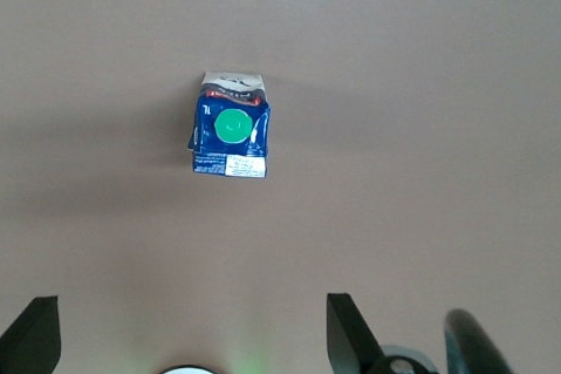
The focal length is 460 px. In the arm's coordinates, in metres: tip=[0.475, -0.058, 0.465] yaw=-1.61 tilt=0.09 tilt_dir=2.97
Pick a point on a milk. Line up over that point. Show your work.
Milk: at (232, 138)
Where the gripper would land: (211, 140)
Gap right in the picture: about 0.020 m
Gap up in the picture: about 0.002 m
Picture right, in the arm's axes = (cos(yaw), sin(yaw)) = (cos(-1.61), sin(-1.61)) = (-0.039, -0.999)
Picture up, in the arm's axes = (-sin(yaw), cos(yaw)) = (0.999, -0.039)
Move = gap right * picture right + gap up * picture up = 0.020 * (-0.039, -0.999) + 0.002 * (0.999, -0.039) = (0.001, -0.020) m
Target = tip + move = (0.475, -0.058) + (0.001, -0.020) = (0.476, -0.078) m
Distance to move = sqrt(0.001^2 + (-0.020)^2) = 0.02002 m
Lined up already (within 0.02 m)? 0.02002 >= 0.02, so no
